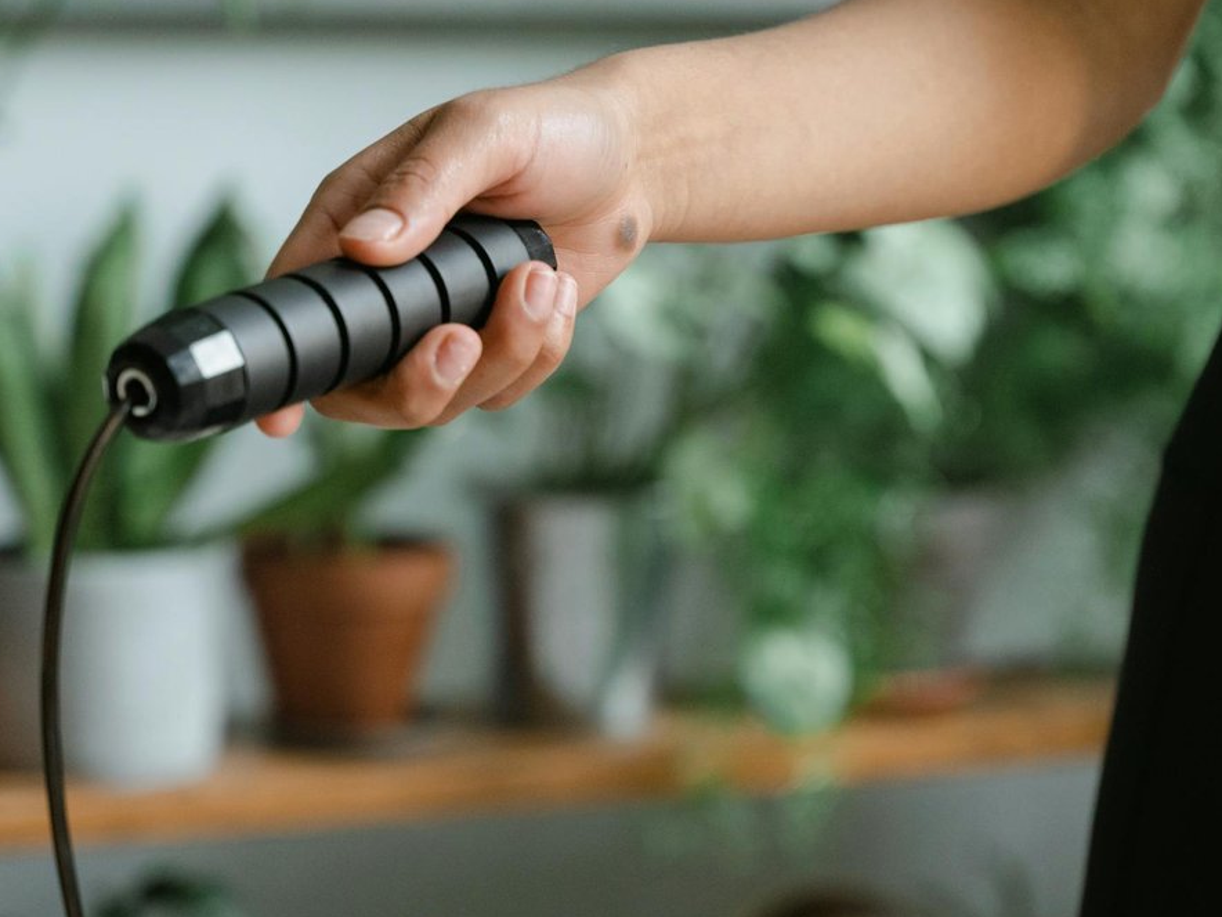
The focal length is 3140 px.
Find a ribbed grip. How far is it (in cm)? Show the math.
Location: (310, 328)
Opposite edges: (116, 394), (549, 245)
Size in the image = sqrt((549 - 116)**2 + (394 - 245)**2) = 458 px
Real size ~ 14.4 cm
Distance = focal length * real size / size in the image = 3140 * 14.4 / 458 = 98.7 cm
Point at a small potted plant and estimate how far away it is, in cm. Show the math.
Location: (120, 534)
Opposite edges: (107, 777), (120, 212)
Size in the image = sqrt((120 - 107)**2 + (777 - 212)**2) = 565 px
Real size ~ 30.1 cm
Distance = focal length * real size / size in the image = 3140 * 30.1 / 565 = 167.3 cm
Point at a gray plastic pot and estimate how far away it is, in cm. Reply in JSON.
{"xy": [107, 663], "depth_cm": 166.0}
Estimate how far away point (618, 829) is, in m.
1.980
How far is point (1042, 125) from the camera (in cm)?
115.6
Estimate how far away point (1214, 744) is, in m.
1.106
